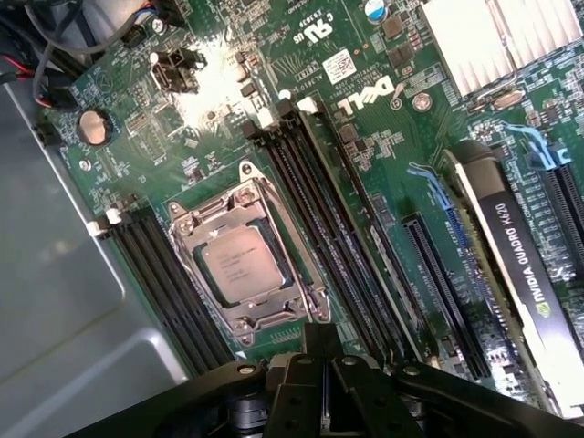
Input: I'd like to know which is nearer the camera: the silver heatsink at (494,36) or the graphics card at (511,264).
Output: graphics card
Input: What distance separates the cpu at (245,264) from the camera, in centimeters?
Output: 20.5
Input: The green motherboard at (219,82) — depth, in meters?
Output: 0.189
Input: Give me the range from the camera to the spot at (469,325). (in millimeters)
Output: 179
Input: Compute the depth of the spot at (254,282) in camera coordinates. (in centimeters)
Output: 20.7
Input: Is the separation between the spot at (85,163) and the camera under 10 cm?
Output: no
